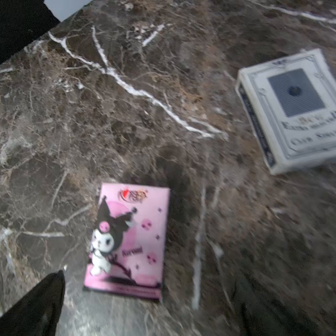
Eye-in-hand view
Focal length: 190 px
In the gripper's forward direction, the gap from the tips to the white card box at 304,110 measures 0.09 m.
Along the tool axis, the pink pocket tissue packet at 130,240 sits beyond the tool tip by 0.03 m.
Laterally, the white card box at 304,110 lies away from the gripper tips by 0.12 m to the right.
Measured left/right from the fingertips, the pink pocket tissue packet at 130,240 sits 0.01 m to the left.
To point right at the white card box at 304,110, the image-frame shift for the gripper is up.
